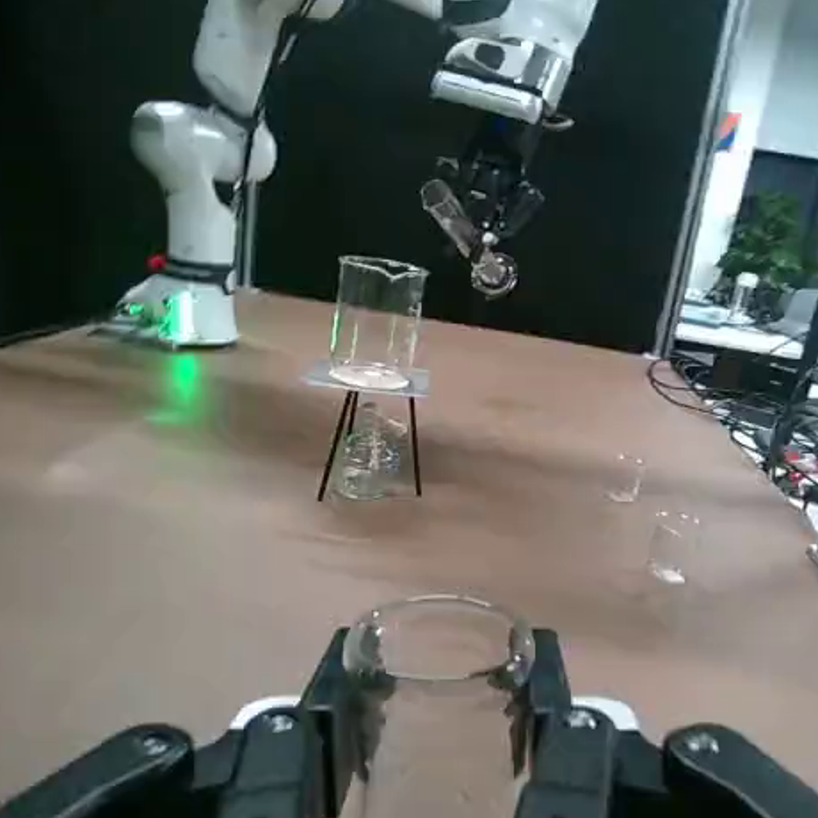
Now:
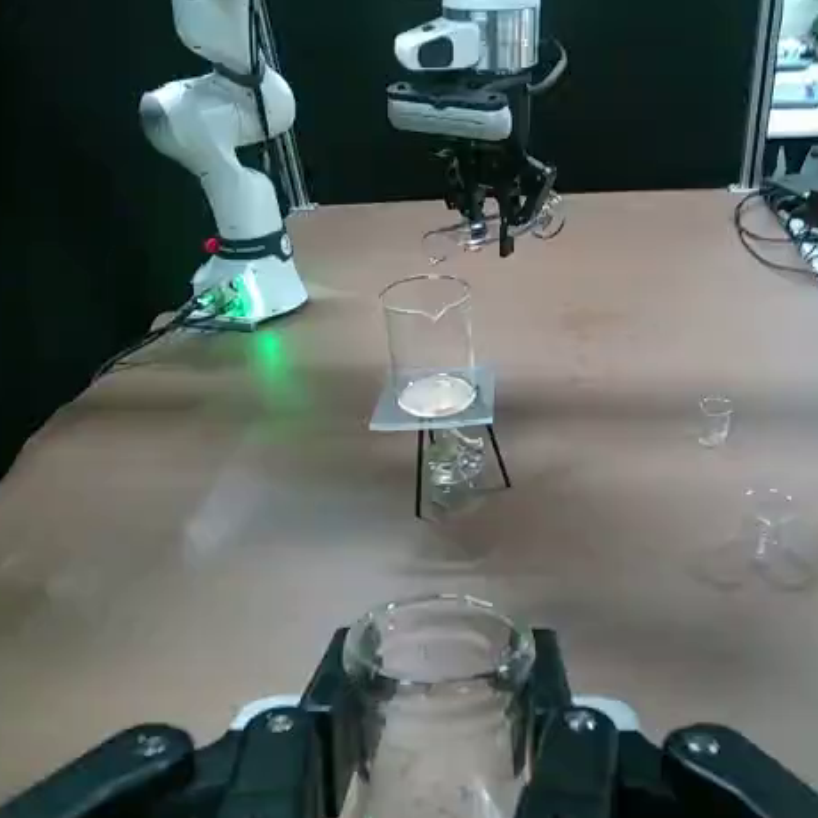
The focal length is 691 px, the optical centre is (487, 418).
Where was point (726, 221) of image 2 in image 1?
[639, 373]
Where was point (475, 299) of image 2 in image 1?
hidden
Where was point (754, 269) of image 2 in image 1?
[663, 404]
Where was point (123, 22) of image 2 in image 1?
[135, 56]
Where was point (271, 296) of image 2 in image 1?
[201, 324]
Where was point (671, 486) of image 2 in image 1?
[581, 522]
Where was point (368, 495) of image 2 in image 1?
[270, 477]
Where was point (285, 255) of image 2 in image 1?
[227, 290]
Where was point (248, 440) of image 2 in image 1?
[146, 418]
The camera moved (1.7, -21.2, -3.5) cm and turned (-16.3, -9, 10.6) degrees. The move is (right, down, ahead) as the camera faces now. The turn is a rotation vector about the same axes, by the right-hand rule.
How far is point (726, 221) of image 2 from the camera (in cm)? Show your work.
In image 1: (639, 373)
Lens distortion: small
With the camera's turn undone = (639, 373) rotated by (16.3, 9, -10.6) degrees = (741, 117)
Shift in y = 117 - 221 = -104 px
Pixels from centre = 117 - 418 = -301 px
Depth = (focal length × move down - pixels from centre × move ahead) / shift = (691 × (-21.2) - (-301) × (-3.5)) / (-104) = (-14649.2 - 1053.5) / (-104) = -15702.7 / (-104) = 151.0 cm
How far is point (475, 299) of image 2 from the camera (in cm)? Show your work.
In image 1: hidden, so can't triangulate
Depth ≈ 126.3 cm
